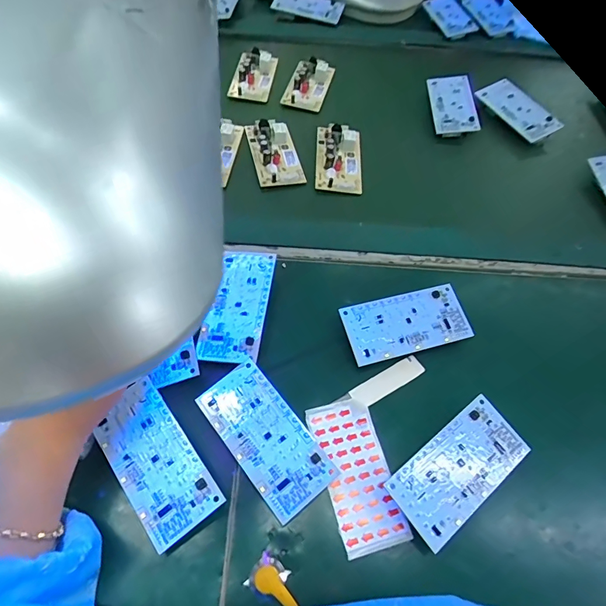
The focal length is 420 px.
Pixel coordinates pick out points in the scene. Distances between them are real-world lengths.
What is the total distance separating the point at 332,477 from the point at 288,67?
0.57 metres

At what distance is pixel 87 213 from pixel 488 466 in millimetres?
324

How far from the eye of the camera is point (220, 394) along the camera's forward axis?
334 millimetres

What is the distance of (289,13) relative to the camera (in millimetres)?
675

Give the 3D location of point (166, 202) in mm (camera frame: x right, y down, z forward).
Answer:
(-41, -30, 125)

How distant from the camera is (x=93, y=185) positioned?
11.9 centimetres

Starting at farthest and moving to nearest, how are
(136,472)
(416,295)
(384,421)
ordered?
(416,295)
(384,421)
(136,472)

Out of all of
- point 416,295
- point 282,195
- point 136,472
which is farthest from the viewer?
point 282,195

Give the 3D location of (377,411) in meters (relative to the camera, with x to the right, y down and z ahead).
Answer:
(0.063, 0.092, 0.352)

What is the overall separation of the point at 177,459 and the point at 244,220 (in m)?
0.27

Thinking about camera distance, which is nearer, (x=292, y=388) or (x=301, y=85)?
(x=292, y=388)

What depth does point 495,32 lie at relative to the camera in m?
0.64

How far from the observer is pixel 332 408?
0.35 meters

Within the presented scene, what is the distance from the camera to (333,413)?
1.139 feet

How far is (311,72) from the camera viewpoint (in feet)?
1.93

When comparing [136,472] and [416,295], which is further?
[416,295]

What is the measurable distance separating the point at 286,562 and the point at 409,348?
0.19 metres

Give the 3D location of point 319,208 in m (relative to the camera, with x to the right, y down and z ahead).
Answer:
(0.020, -0.111, 0.488)

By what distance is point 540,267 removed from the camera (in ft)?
1.46

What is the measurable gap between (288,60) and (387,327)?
19.16 inches

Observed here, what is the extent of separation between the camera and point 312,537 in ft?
0.99

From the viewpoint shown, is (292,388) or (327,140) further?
(327,140)

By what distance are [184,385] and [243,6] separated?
667 mm
